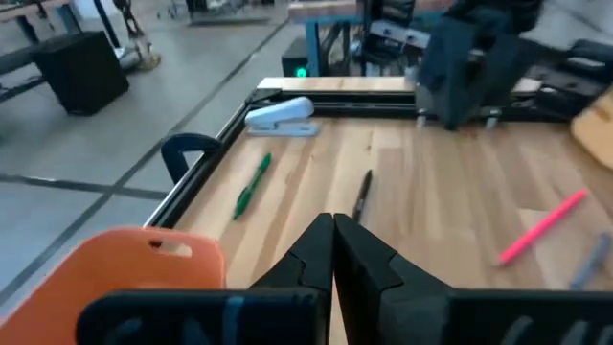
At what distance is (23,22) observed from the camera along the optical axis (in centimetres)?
300.1

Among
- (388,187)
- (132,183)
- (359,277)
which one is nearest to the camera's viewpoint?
(359,277)

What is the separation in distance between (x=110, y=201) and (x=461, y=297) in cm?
224.0

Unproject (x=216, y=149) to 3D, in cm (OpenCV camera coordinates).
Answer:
(-14.7, -4.2, 49.7)

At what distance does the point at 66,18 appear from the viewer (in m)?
3.07

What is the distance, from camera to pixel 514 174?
404mm

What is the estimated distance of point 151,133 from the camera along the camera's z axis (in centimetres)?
251.6

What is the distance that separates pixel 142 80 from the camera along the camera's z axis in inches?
137.82

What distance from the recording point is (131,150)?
7.698 ft

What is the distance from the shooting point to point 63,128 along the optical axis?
2.75 meters

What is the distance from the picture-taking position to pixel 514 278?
29.2 centimetres

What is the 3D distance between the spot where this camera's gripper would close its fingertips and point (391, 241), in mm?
252

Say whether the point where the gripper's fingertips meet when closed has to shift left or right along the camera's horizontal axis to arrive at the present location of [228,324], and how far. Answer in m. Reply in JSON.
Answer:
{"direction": "left", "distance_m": 0.019}

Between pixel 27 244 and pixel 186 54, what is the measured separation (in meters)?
3.07

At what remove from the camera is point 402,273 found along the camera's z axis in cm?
6.4

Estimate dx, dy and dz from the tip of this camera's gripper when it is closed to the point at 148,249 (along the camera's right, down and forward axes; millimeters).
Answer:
(-162, 52, 185)

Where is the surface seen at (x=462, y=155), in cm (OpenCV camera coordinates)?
(22.2, -2.8, 44.6)

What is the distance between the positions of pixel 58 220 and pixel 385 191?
2.12m

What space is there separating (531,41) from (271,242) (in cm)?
30.7

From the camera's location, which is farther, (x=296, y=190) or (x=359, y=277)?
(x=296, y=190)

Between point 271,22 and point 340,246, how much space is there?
525.4 centimetres

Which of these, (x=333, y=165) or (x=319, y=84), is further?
(x=319, y=84)

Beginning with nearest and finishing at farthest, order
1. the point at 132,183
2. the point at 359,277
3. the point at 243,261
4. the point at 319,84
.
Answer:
1. the point at 359,277
2. the point at 243,261
3. the point at 319,84
4. the point at 132,183

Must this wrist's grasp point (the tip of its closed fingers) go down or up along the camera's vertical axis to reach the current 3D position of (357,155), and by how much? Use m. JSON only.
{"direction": "up", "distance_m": 0.049}

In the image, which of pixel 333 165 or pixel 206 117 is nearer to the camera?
pixel 333 165

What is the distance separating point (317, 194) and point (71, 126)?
319.7 centimetres

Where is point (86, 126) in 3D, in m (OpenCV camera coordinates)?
(-1.980, -0.439, 2.740)
